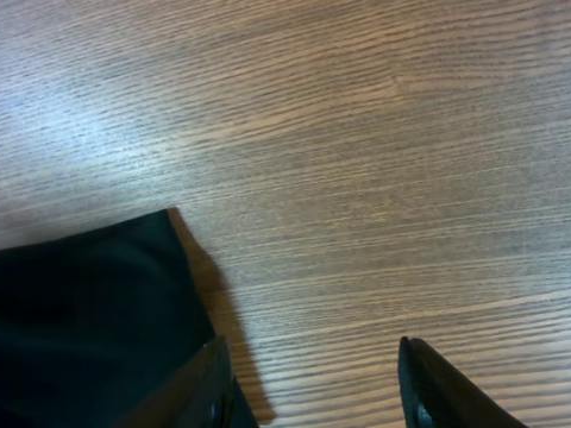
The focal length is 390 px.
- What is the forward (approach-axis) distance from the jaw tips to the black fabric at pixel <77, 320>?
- About 0.12 m.
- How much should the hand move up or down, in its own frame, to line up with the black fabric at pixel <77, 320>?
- Down: 0.10 m.
